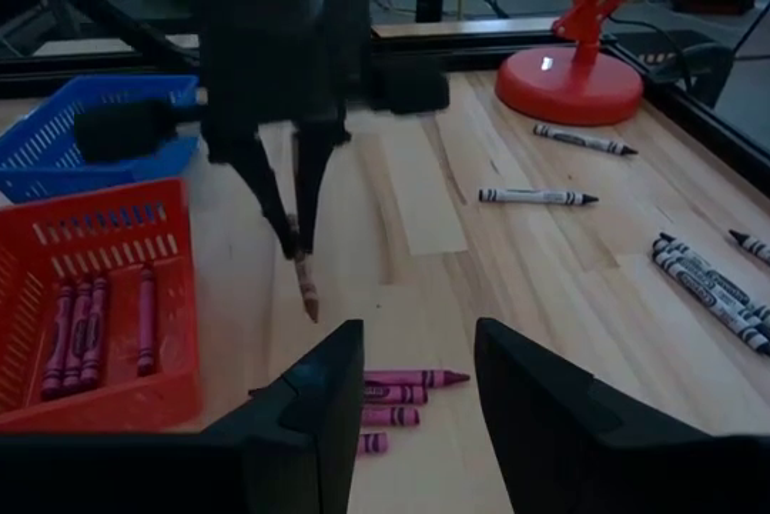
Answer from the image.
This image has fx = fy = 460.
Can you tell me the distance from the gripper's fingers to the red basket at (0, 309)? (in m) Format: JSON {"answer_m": 0.252}
